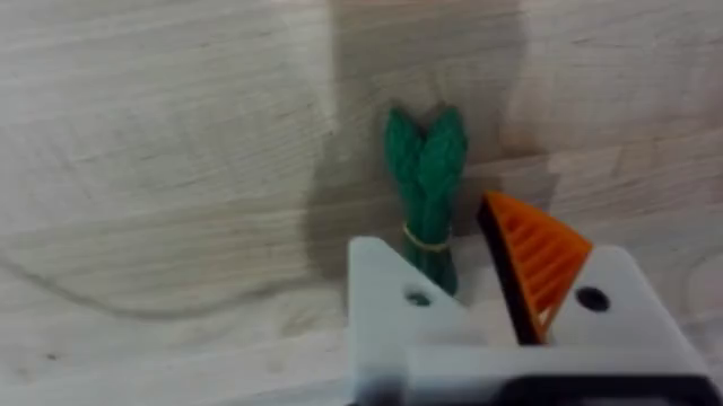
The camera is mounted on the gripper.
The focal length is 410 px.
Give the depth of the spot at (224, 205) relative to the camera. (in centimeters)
16.5 centimeters
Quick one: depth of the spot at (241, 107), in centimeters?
14.6 centimeters
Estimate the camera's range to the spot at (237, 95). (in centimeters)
14.3 centimeters
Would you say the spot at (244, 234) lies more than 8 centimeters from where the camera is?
yes
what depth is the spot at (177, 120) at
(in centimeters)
14.5 centimeters
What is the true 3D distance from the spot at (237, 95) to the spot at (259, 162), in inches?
1.0 inches
